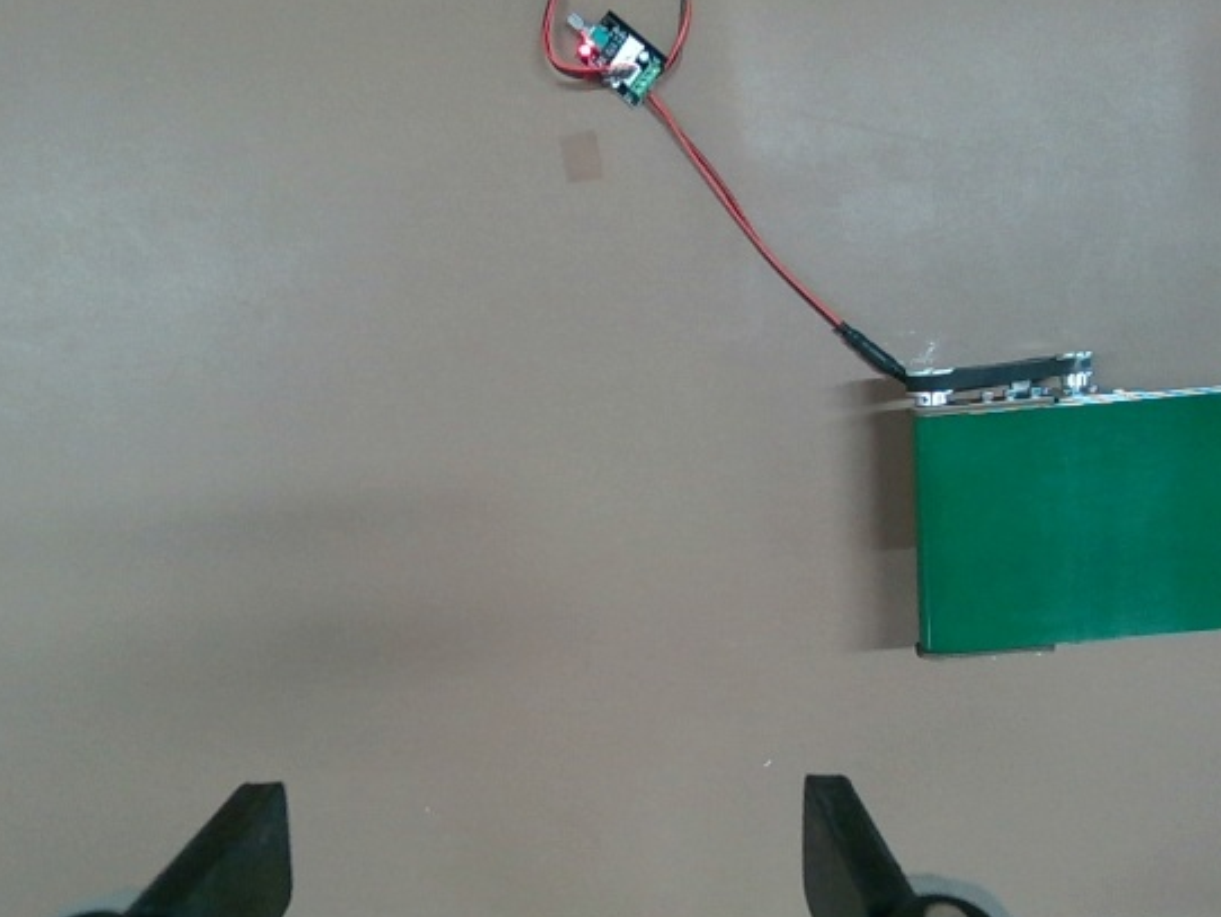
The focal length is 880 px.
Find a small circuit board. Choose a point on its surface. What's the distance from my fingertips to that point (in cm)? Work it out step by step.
Where the fingertips would meet: at (551, 799), depth ~ 16.4 cm
Small circuit board: at (607, 43), depth ~ 53.7 cm
Ahead = object depth - fingertip depth = 53.7 - 16.4 = 37.3 cm
Right of the fingertips ~ 1.1 cm
Down from the fingertips ~ -32.5 cm
Distance = sqrt(ahead**2 + right**2 + down**2) = sqrt(37.3**2 + 1.1**2 + (-32.5)**2) = 49.5 cm
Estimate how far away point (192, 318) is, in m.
0.57
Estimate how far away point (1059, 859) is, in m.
0.64
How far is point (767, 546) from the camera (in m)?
0.60
